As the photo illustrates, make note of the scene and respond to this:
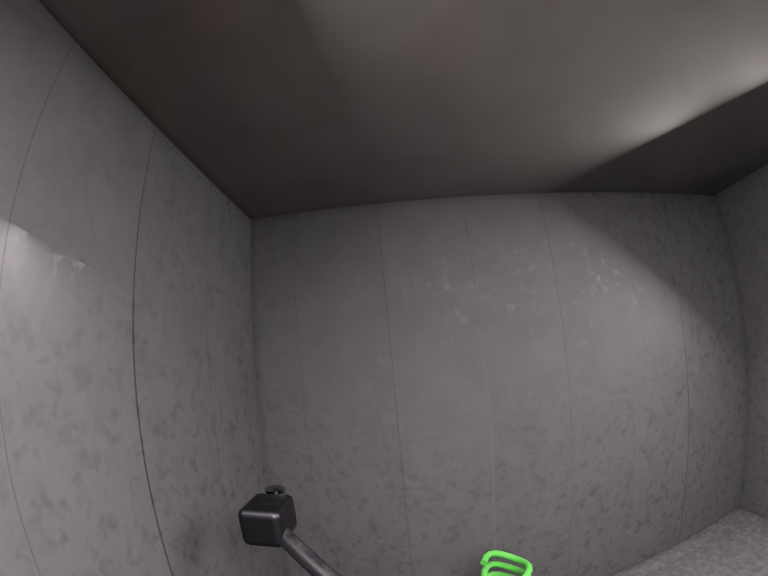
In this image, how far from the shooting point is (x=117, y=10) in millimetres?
521

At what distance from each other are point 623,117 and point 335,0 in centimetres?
122.8

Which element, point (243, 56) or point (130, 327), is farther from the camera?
point (130, 327)

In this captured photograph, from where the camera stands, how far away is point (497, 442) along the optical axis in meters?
1.729

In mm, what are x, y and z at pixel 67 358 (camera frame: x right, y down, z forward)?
(-740, 165, 606)

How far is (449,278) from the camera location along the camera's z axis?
74.47 inches

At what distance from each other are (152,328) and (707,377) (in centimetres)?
307.7

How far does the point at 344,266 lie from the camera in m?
1.920

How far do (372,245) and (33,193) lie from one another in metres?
1.593

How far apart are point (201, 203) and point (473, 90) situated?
117.0 centimetres

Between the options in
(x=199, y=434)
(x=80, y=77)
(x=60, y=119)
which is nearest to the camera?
(x=60, y=119)

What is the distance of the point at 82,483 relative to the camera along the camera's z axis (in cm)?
55.2

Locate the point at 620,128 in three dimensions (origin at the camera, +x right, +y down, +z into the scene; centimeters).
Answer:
(104.6, -70.6, 125.3)

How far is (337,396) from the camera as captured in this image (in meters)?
1.800

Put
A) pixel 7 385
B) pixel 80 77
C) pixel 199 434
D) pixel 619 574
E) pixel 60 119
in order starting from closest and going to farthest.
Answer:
pixel 7 385 → pixel 60 119 → pixel 80 77 → pixel 199 434 → pixel 619 574

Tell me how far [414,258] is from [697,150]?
1757 millimetres

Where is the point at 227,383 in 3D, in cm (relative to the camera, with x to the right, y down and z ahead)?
(-70.3, 42.9, 148.3)

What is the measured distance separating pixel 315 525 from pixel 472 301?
151.0 centimetres

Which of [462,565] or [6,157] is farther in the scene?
[462,565]

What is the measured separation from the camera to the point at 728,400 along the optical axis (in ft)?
5.486

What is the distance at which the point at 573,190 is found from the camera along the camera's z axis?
1.934 meters

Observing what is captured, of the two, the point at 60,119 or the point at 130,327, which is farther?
the point at 130,327

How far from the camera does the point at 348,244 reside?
6.368 ft
